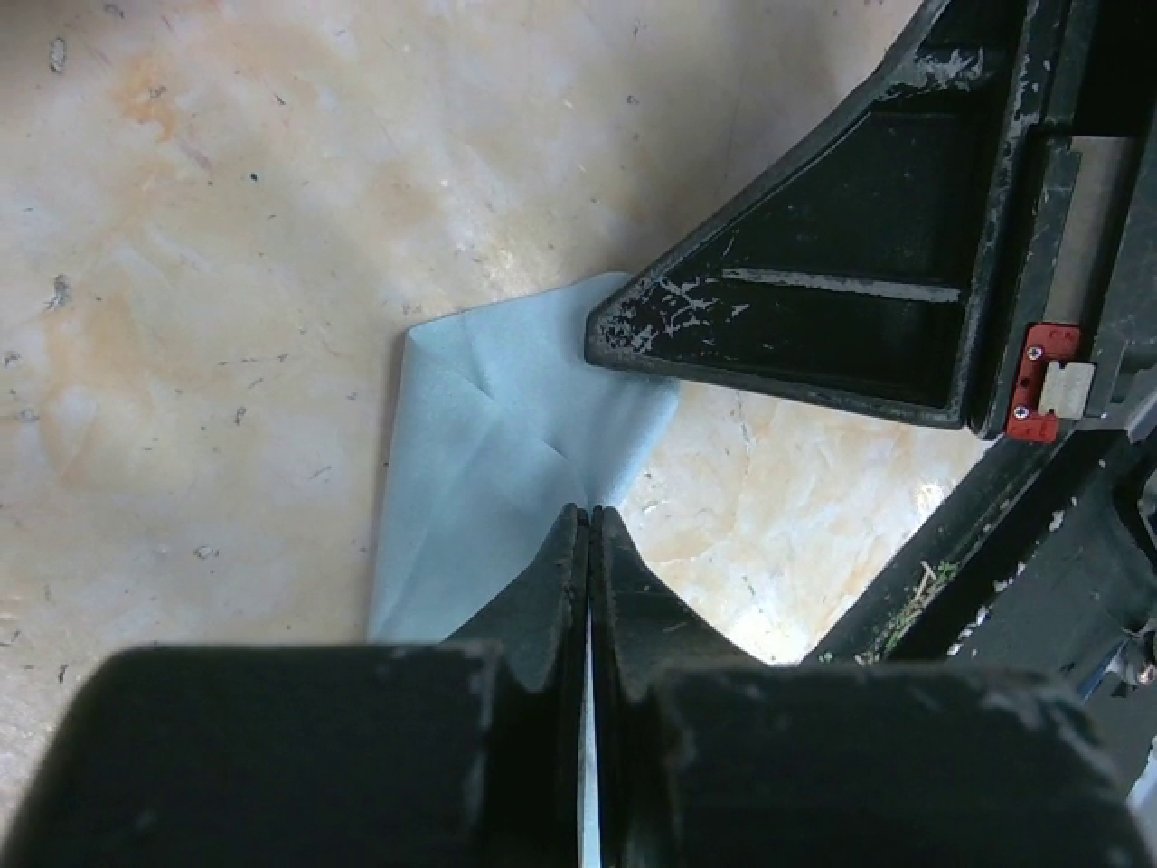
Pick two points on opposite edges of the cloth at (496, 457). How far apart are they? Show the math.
Real size ≈ 5.7 cm
Opposite edges: (393, 444), (633, 475)
Size in pixels = √((633 - 393)² + (475 - 444)²) = 242 px
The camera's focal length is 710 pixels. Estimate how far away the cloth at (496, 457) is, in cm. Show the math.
Distance from the camera = focal length × real size / size in pixels = 710 × 5.7 / 242 = 16.7 cm
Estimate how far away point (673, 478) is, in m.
0.19
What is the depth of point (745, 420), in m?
0.20
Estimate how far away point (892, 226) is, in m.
0.14
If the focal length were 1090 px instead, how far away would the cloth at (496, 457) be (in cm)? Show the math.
Distance from the camera = focal length × real size / size in pixels = 1090 × 5.7 / 242 = 25.7 cm
